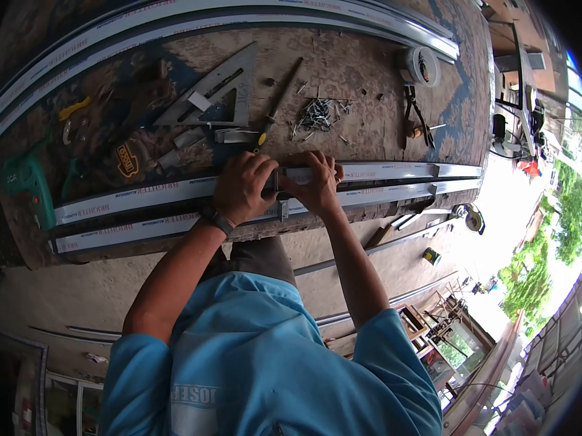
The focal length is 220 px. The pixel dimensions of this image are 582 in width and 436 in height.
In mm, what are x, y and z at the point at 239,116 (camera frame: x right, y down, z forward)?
(-93, -191, 381)

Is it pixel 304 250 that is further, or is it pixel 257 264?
pixel 304 250

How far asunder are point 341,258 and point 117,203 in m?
0.445

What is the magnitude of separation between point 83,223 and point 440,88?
3.610 feet

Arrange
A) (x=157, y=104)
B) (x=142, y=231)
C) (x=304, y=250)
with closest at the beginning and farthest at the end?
(x=157, y=104) < (x=142, y=231) < (x=304, y=250)

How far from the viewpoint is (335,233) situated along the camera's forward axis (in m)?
0.415

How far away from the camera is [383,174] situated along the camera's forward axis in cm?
56.9

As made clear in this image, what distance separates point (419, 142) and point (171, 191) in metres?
0.715

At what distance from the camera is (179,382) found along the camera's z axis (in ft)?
0.558

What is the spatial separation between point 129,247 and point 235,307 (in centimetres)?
26.8

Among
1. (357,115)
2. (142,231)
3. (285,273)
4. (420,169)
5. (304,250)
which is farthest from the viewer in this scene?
(304,250)

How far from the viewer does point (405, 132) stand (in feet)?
1.835

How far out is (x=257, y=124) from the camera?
398 millimetres

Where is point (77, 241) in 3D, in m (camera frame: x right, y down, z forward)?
(-0.455, 0.048, 0.315)

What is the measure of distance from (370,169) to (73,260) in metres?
0.780

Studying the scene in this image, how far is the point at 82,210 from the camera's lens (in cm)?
30.0

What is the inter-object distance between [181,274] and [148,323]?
9.6cm

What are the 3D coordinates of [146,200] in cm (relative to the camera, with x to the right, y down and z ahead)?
(-26.9, -3.4, 35.5)

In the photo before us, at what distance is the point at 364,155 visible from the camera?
54.5 cm

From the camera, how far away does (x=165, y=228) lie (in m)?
0.382

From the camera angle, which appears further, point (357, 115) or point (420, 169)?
point (420, 169)

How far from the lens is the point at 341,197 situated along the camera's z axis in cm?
53.3

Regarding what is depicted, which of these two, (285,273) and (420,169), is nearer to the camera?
(285,273)
